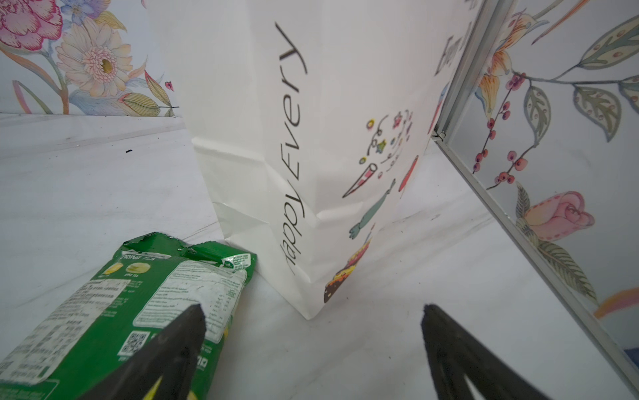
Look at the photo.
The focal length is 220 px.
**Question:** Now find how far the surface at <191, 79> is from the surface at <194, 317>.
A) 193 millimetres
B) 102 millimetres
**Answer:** B) 102 millimetres

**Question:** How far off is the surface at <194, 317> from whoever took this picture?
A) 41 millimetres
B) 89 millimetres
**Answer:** B) 89 millimetres

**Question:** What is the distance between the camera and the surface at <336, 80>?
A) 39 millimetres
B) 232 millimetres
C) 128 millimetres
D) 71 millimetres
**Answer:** D) 71 millimetres

